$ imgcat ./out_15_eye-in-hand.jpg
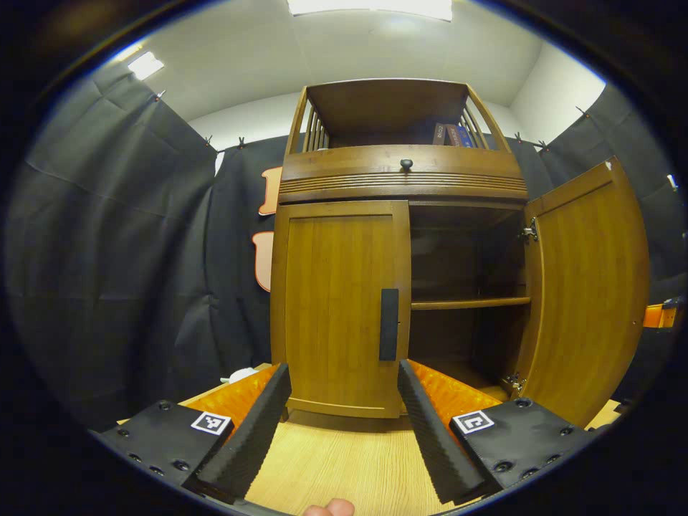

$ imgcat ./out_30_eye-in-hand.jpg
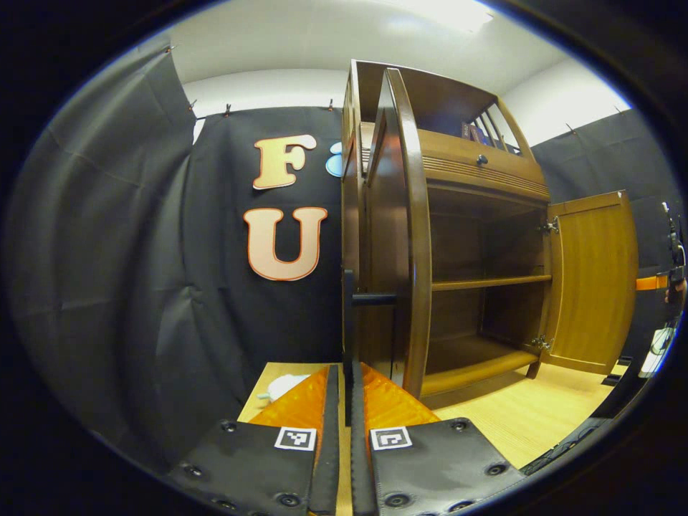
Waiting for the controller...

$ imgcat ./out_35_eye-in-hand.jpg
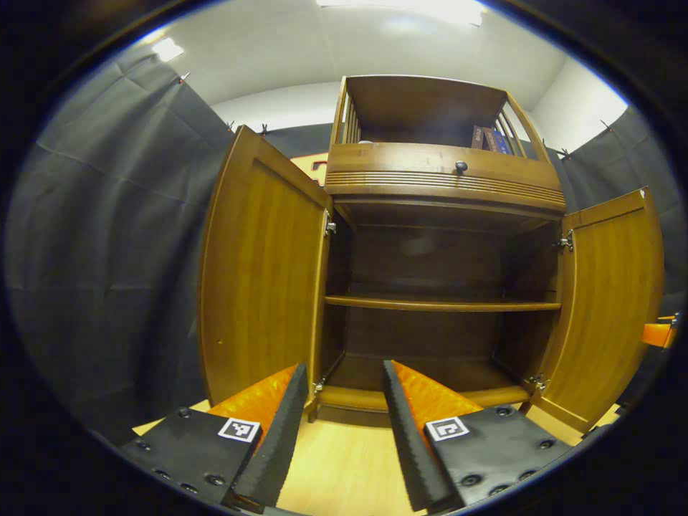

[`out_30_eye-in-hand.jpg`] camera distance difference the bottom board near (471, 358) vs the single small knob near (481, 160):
154 millimeters
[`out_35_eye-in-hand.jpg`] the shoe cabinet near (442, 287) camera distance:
731 millimeters
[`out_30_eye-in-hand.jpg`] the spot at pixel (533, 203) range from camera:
457 millimeters
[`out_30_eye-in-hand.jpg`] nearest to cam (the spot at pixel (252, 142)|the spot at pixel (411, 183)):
the spot at pixel (411, 183)
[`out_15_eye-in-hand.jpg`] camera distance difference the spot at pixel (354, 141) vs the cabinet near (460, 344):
181 millimeters
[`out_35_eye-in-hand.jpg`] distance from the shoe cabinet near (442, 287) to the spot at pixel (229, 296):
693 millimeters
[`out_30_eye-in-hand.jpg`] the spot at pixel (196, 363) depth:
663 millimeters
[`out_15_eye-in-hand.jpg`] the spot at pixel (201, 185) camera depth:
1039 millimeters
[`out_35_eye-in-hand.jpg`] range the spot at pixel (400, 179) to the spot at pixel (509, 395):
667 millimeters
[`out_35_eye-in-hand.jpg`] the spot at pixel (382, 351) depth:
767 millimeters
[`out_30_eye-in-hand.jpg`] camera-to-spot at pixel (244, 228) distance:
855 millimeters
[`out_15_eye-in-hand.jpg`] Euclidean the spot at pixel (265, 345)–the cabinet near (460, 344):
895 millimeters
